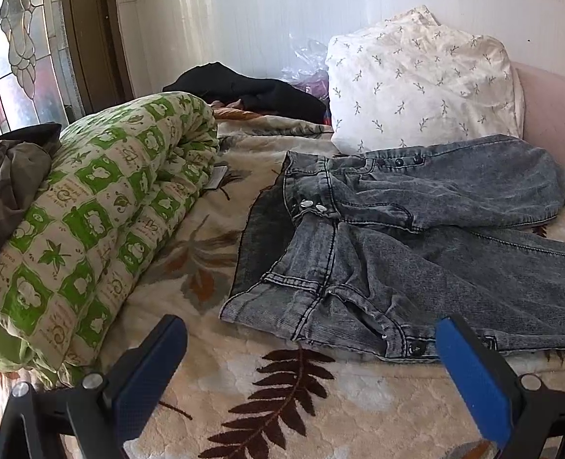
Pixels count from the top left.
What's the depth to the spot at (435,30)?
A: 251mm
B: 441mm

B

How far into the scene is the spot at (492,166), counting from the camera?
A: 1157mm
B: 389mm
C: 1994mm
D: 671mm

B

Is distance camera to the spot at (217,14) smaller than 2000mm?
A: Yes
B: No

A

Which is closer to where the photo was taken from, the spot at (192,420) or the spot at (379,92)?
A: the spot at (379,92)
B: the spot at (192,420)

B

